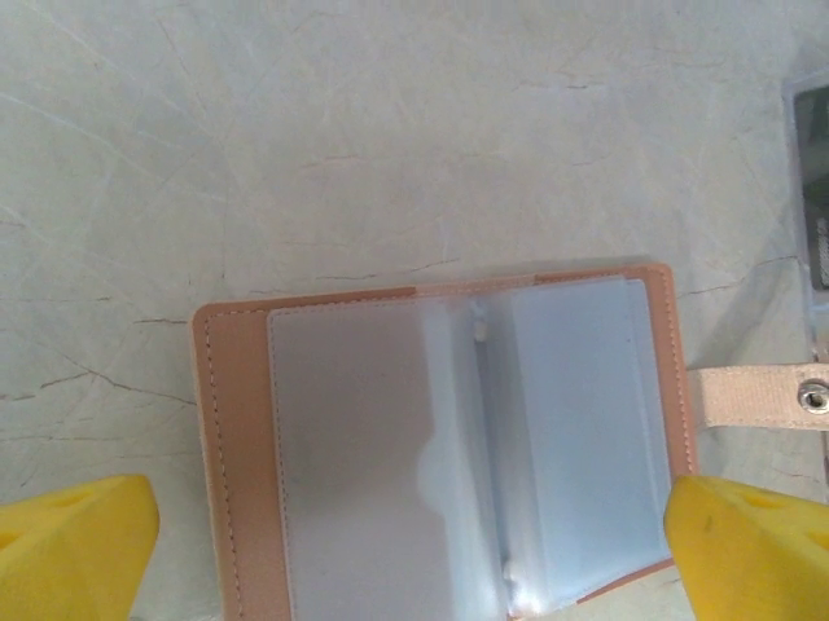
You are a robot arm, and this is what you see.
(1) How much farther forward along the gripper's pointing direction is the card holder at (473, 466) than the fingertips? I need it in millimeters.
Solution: 49
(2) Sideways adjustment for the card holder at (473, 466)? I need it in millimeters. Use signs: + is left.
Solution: -19
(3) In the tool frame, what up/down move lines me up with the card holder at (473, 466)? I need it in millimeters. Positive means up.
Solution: -37
